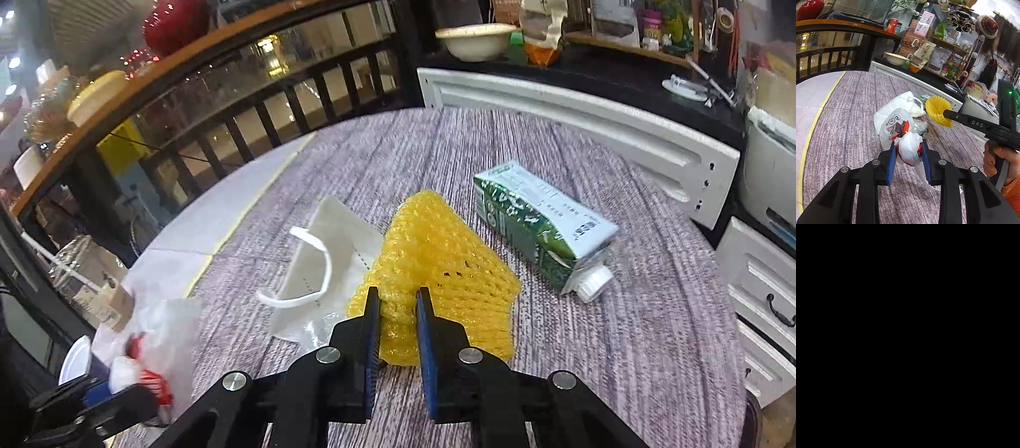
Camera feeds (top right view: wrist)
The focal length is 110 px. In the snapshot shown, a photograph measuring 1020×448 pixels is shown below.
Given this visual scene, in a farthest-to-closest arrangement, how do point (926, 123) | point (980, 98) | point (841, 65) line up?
point (841, 65) → point (980, 98) → point (926, 123)

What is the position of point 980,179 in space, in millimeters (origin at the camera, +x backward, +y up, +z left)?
(-49, -45, -50)

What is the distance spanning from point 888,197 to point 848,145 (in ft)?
0.40

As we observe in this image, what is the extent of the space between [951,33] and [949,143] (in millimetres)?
1003

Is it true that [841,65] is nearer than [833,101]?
No

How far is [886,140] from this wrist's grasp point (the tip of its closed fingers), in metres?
0.04

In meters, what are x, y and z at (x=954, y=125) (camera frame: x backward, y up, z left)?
(-0.385, -0.052, -0.184)

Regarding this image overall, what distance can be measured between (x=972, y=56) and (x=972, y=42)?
0.17 meters

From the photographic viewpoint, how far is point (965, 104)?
644mm

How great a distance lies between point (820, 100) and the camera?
0.24m

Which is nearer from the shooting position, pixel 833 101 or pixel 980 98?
pixel 833 101

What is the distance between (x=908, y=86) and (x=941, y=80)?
42.3cm

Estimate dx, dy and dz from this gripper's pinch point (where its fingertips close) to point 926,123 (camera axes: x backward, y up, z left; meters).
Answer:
(-0.108, 0.014, -0.039)

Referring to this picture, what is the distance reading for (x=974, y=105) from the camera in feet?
1.98

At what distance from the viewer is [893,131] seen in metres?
0.14

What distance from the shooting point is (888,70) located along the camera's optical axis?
2.475 feet

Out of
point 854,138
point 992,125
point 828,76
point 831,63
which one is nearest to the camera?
point 992,125

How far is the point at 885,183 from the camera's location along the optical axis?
60mm

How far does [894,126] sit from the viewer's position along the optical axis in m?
0.14

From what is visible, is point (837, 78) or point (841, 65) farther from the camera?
point (841, 65)

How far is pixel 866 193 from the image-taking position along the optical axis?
0.04 metres

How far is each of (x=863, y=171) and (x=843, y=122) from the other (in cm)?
19.7

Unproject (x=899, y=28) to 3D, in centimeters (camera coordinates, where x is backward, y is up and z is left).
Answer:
(-82.9, 84.9, 9.4)

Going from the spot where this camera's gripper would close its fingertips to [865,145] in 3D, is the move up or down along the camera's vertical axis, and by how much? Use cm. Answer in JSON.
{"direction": "down", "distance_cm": 2.8}

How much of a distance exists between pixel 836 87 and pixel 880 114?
0.742ft

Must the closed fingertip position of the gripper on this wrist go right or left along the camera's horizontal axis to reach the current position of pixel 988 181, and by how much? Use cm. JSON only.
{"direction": "right", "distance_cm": 5.3}

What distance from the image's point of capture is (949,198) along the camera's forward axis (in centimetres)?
4.0
